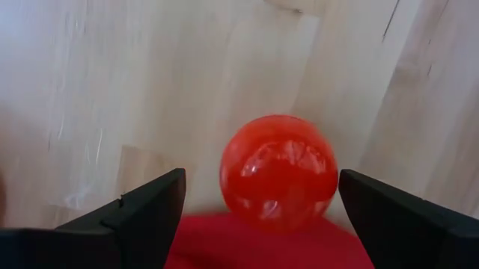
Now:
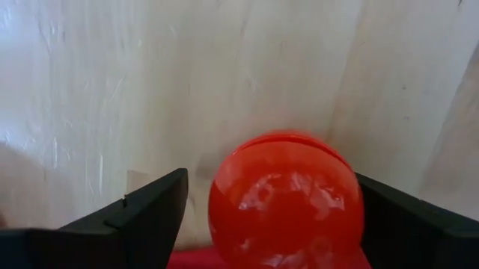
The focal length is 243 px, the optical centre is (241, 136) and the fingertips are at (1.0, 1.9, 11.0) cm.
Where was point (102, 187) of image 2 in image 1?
[99, 159]
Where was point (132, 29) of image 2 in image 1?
[140, 36]
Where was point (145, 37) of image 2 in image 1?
[150, 44]
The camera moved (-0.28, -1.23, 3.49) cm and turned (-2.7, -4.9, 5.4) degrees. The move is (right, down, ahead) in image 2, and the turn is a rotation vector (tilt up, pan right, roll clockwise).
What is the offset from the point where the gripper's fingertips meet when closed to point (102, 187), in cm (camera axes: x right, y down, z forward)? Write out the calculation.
In image 1: (99, 159)
Lens distortion: small
Without the rotation = (99, 159) rotated by (2.7, 4.9, -5.4) degrees = (128, 158)
Disparity in y = 158 - 187 = -29 px
Pixels from centre = 158 - 136 = 22 px
Depth = (focal length · move down - pixels from centre · move ahead) / disparity = (243 · (-1.23) - 22 · 3.49) / (-29) = (-298.89 - 76.78) / (-29) = -375.67 / (-29) = 13.0 cm
Right of the camera = (x - centre x) · depth / focal length = (102 - 241) · 13.0 / 243 = -7.4 cm
Down from the camera = (y - centre y) · depth / focal length = (187 - 136) · 13.0 / 243 = 2.7 cm
Offset = (right, down, depth) - fingertips = (-7.4, 2.7, 13.0) - (1.0, 1.9, 11.0) = (-8.4, 0.8, 2.0) cm
Between the fingers? no
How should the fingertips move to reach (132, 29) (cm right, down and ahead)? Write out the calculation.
In image 1: (140, 36)
Lens distortion: small
Without the rotation = (140, 36) rotated by (2.7, 4.9, -5.4) degrees = (153, 35)
Disparity in x = 153 - 132 = 21 px
Pixels from centre = 153 - 241 = -88 px
Depth = (focal length · move right - pixels from centre · move ahead) / disparity = (243 · (-0.28) - (-88) · 3.49) / 21 = (-68.04 - (-307.12)) / 21 = 239.08 / 21 = 11.4 cm
Right of the camera = (x - centre x) · depth / focal length = (132 - 241) · 11.4 / 243 = -5.1 cm
Down from the camera = (y - centre y) · depth / focal length = (29 - 136) · 11.4 / 243 = -5.0 cm
Offset = (right, down, depth) - fingertips = (-5.1, -5.0, 11.4) - (1.0, 1.9, 11.0) = (-6.1, -6.9, 0.4) cm
Between the fingers? no
